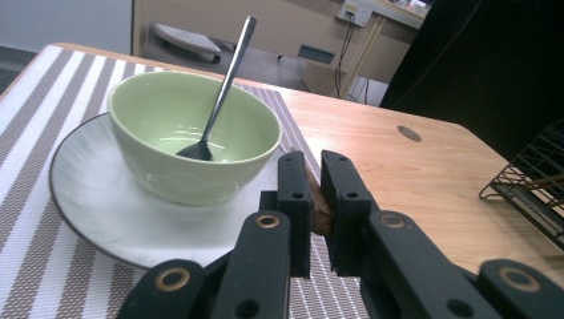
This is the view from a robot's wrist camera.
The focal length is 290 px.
What distance is the pale green bowl seen at (161,101) from the camera at? [cm]

Estimated at 23.6 cm.

Confirm or deny: the pale green bowl seen at (161,101) is wider than 20 cm.

no

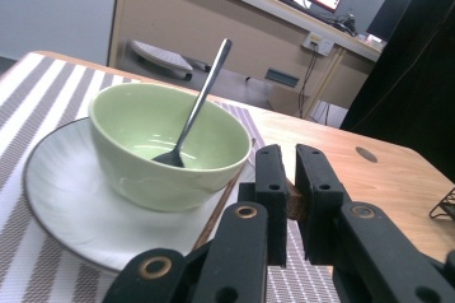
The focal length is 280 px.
What distance is the striped placemat seen at (41,96) from the camera at? [cm]

Estimated at 28.3 cm.

